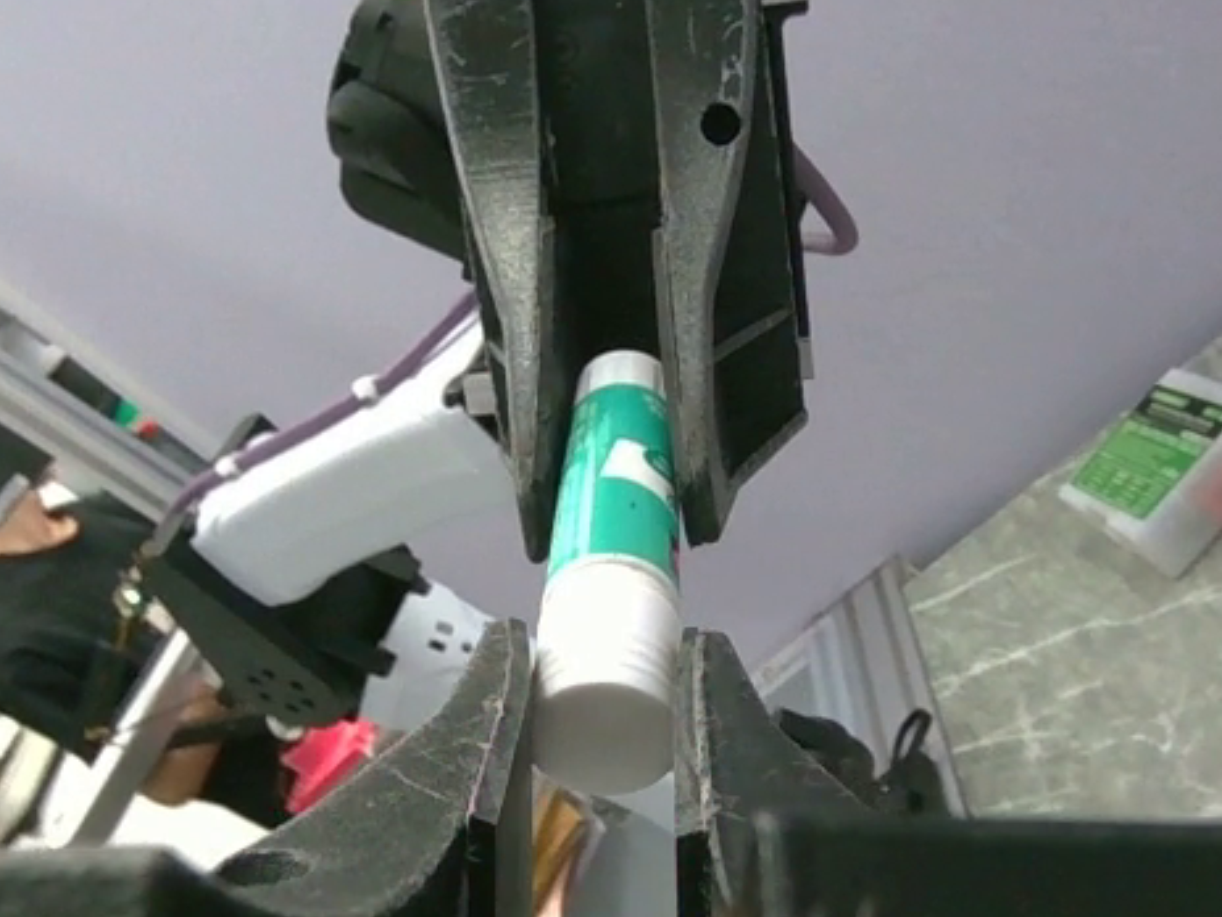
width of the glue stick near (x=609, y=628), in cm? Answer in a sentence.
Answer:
Width-wise, the glue stick near (x=609, y=628) comes in at 1.7cm.
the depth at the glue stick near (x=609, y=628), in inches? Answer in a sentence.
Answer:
From the viewpoint of this photo, the glue stick near (x=609, y=628) is 5.6in away.
